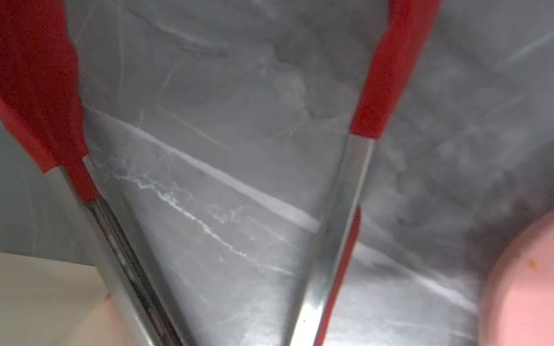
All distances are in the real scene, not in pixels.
Checking: how far is point (431, 0) from point (518, 133)? -> About 0.041 meters
distance point (287, 6) and point (421, 40) -> About 0.038 meters
Report the depth value at point (518, 133). -> About 0.110 meters
What's the depth of point (287, 6) in this frame? -> About 0.111 meters
What is the Euclidean distance between point (88, 75) and point (91, 217)? -> About 0.047 meters
what is distance of point (431, 0) to the camera -> About 0.105 meters
What depth does the camera see point (421, 40) at? -> About 0.107 meters
Tell me the distance between the camera and point (88, 75). -> About 0.121 meters
